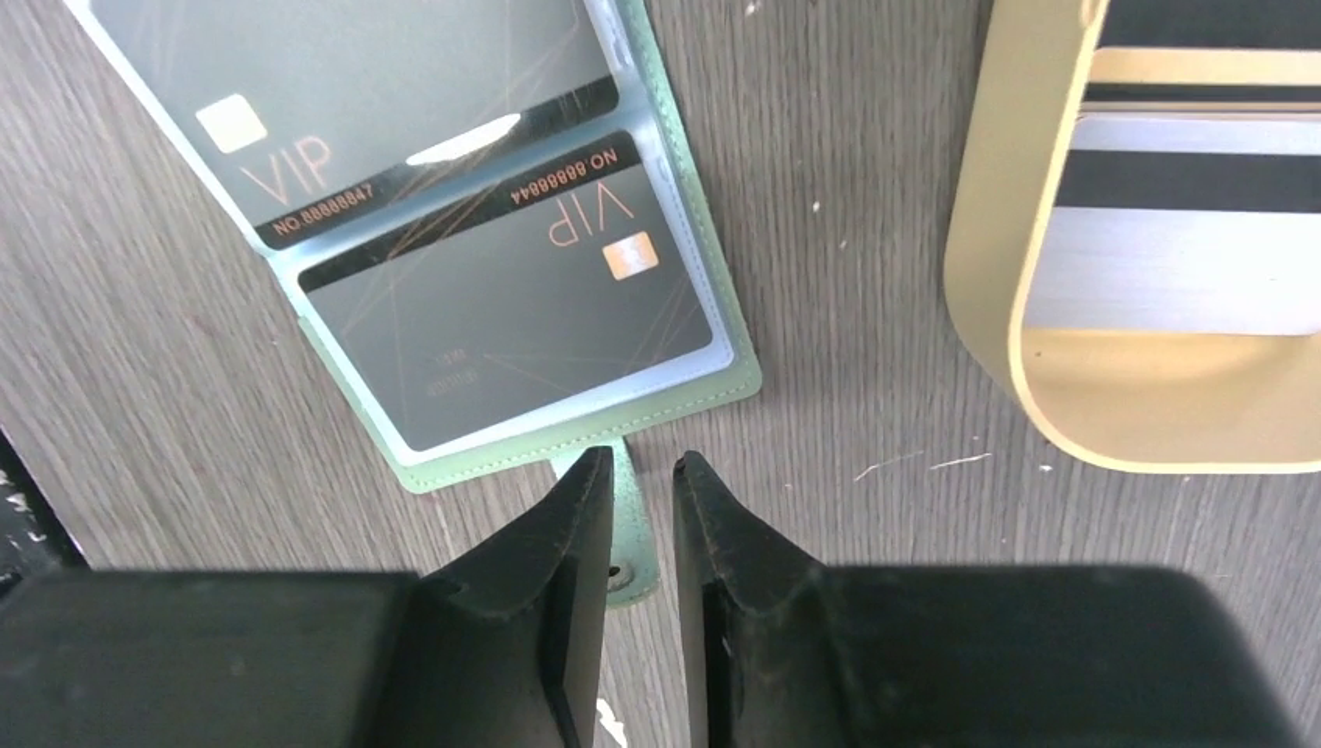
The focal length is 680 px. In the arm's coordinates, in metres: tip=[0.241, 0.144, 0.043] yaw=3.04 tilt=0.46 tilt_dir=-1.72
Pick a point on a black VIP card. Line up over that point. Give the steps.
Black VIP card: at (521, 299)
Spot straight below the gripper: (637, 401)
Gap right in the picture ~ -0.028 m
Gap up in the picture ~ 0.029 m
Picture right, in the arm's axes = (cos(yaw), sin(yaw)) = (cos(3.04), sin(3.04)) = (-0.995, 0.101)
Picture up, in the arm's axes = (-sin(yaw), cos(yaw)) = (-0.101, -0.995)
Move = gap right * picture right + gap up * picture up = -0.028 * (-0.995, 0.101) + 0.029 * (-0.101, -0.995) = (0.025, -0.032) m
Target = tip + move = (0.241, 0.144) + (0.025, -0.032) = (0.266, 0.112) m
Length of the move = sqrt(0.025**2 + (-0.032)**2) = 0.041 m
Lined up already (within 0.02 m)? 0.041 >= 0.02, so no
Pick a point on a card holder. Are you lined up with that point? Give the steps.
Card holder: at (488, 248)
Spot straight below the gripper: (637, 401)
Gap right in the picture ~ -0.035 m
Gap up in the picture ~ 0.043 m
Picture right, in the arm's axes = (cos(yaw), sin(yaw)) = (cos(3.04), sin(3.04)) = (-0.995, 0.101)
Picture up, in the arm's axes = (-sin(yaw), cos(yaw)) = (-0.101, -0.995)
Move = gap right * picture right + gap up * picture up = -0.035 * (-0.995, 0.101) + 0.043 * (-0.101, -0.995) = (0.030, -0.046) m
Target = tip + move = (0.241, 0.144) + (0.030, -0.046) = (0.271, 0.098) m
Length of the move = sqrt(0.030**2 + (-0.046)**2) = 0.055 m
Lined up (within 0.02 m)? 0.055 >= 0.02, so no
